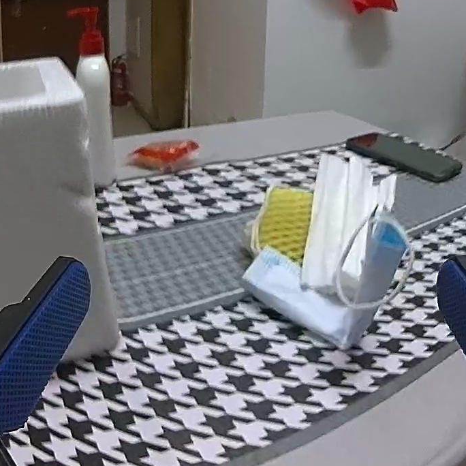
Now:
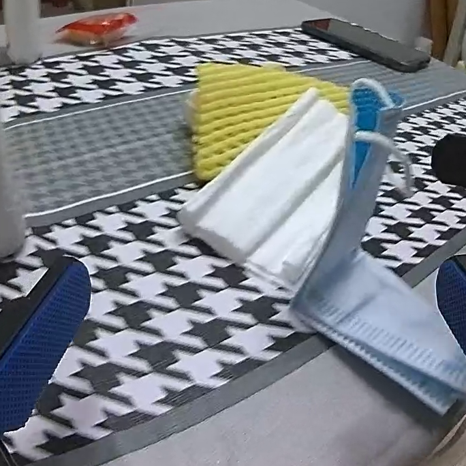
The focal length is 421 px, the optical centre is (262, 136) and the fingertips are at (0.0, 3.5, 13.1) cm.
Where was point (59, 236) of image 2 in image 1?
[144, 337]
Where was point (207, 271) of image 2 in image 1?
[260, 365]
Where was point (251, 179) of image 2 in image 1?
[297, 294]
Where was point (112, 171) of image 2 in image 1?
[185, 287]
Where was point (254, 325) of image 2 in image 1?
[293, 404]
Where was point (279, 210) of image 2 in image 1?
[320, 318]
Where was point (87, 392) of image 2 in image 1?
[166, 448]
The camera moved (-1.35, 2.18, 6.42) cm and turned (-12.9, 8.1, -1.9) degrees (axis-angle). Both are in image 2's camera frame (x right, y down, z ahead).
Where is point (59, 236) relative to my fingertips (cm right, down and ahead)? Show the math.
Match in image 1: (144, 337)
Lens distortion: too large to triangulate
Depth by eye ≈ 18.9 cm
Right of the camera ≈ -10.1 cm
Down from the camera ≈ 5.0 cm
From the fingertips = (right, down, depth) − fingertips = (-10.1, 5.0, 18.9) − (0.0, 3.5, 13.1) = (-10.1, 1.5, 5.8) cm
Between the fingers? no
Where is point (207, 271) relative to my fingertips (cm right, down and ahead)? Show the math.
Match in image 1: (260, 365)
Lens distortion: too large to triangulate
Depth by eye ≈ 18.7 cm
Right of the camera ≈ -2.5 cm
Down from the camera ≈ 6.3 cm
From the fingertips = (right, down, depth) − fingertips = (-2.5, 6.3, 18.7) − (0.0, 3.5, 13.1) = (-2.5, 2.8, 5.6) cm
Between the fingers? no
